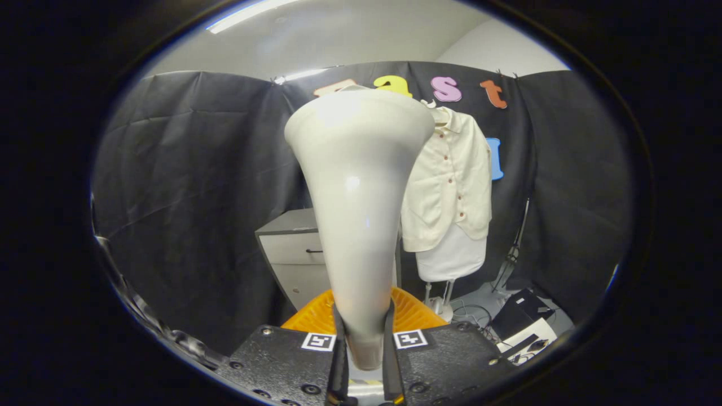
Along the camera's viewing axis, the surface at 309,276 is 54.7 cm out.
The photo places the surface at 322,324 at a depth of 8.2 cm.
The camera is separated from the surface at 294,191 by 89.9 cm.
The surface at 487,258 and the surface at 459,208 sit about 88.9 cm from each other.
